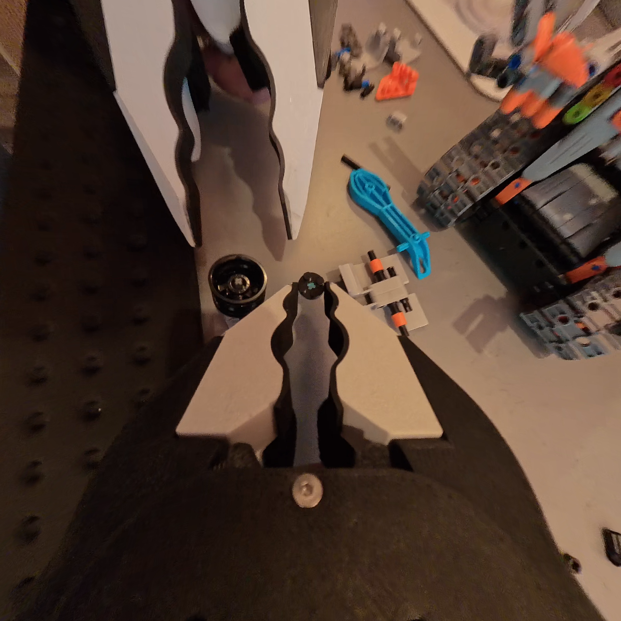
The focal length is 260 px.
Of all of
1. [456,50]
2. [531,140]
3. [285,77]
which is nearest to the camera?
[285,77]

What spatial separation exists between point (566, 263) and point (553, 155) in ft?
0.216

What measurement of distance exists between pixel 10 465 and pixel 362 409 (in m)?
0.160

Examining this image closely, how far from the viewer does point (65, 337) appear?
13.3cm

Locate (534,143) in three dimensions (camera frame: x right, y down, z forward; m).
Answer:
(0.132, -0.098, 0.154)

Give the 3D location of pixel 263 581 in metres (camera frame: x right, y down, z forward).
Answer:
(-0.007, 0.041, 0.039)

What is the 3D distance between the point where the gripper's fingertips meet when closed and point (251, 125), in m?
0.158

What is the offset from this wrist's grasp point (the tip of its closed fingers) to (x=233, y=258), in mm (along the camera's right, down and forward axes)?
(-43, -14, -11)

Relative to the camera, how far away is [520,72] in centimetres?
12.1

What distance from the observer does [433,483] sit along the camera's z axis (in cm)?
5.1

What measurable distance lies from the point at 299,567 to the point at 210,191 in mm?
210

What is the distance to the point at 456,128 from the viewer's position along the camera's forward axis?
24.1cm

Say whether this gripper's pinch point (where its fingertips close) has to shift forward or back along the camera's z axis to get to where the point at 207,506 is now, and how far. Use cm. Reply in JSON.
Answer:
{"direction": "back", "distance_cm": 10.5}

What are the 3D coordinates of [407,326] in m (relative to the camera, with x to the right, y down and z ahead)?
(0.065, 0.011, 0.175)

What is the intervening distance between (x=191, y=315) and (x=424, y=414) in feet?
0.422

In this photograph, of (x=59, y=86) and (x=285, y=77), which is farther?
(x=59, y=86)

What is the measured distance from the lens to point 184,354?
0.140 metres

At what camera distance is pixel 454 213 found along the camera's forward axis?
0.601ft

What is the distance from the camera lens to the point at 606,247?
160 millimetres

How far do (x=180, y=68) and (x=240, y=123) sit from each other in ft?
0.359

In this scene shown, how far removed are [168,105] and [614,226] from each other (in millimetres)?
250

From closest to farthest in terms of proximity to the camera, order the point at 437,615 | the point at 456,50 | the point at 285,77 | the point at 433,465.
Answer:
the point at 437,615 < the point at 433,465 < the point at 285,77 < the point at 456,50

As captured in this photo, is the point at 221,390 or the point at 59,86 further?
the point at 59,86

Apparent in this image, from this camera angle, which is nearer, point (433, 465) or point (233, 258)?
point (433, 465)

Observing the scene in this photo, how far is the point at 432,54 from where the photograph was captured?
0.268m

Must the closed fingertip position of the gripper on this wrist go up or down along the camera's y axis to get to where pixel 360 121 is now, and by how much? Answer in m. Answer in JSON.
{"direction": "up", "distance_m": 0.151}

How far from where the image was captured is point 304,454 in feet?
0.488
